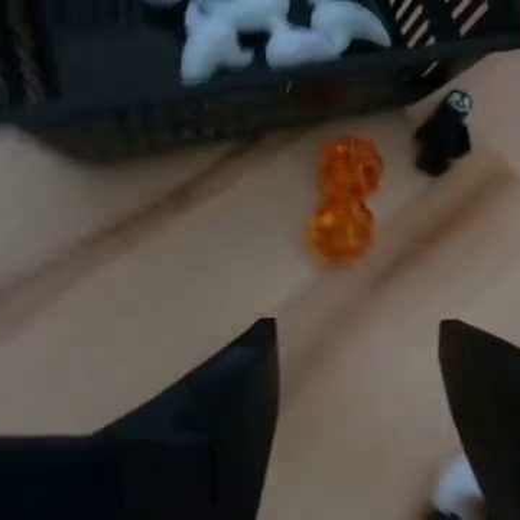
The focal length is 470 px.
(1) I need the distance between the fingertips and the tiny translucent orange pumpkin trinket at (341, 231). Report lengths in inches. Number only.
Solution: 2.2
